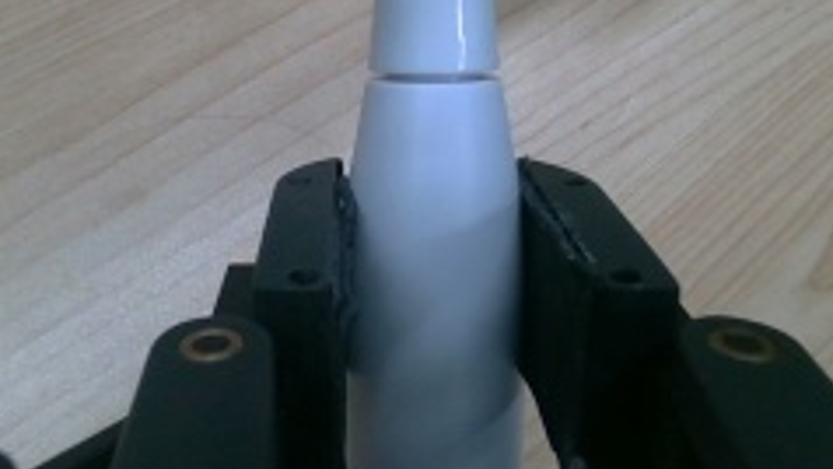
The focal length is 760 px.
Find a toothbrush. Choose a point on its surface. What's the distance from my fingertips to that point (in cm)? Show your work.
Where the fingertips would meet: at (419, 225), depth: about 11.2 cm
Toothbrush: at (435, 383), depth: about 9.3 cm
Ahead = object depth - fingertip depth = 9.3 - 11.2 = -1.9 cm
Right of the fingertips: about 0.0 cm
Down from the fingertips: about 1.8 cm
Total distance = sqrt(ahead^2 + right^2 + down^2) = sqrt((-1.9)^2 + 0.0^2 + 1.8^2) = 2.6 cm
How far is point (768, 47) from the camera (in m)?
0.203
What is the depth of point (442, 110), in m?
0.090
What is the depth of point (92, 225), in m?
0.178
